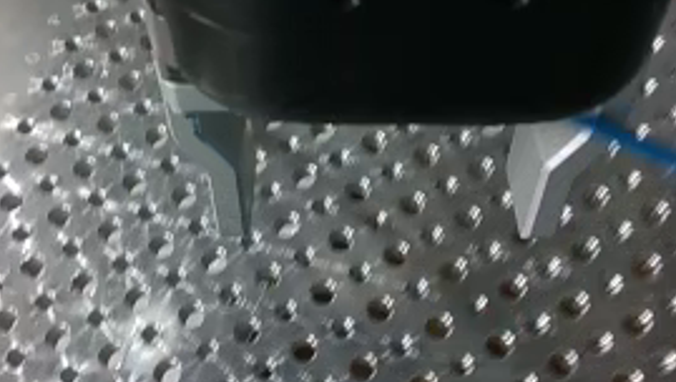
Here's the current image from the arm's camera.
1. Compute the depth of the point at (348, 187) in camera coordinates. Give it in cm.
~27.6 centimetres
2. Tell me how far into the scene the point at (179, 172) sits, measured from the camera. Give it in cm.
~28.2 centimetres
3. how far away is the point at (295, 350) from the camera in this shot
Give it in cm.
~25.2 centimetres
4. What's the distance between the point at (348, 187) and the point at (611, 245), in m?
~0.093 metres
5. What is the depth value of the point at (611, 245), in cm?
~26.3 centimetres
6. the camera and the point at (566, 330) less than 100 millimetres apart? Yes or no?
No
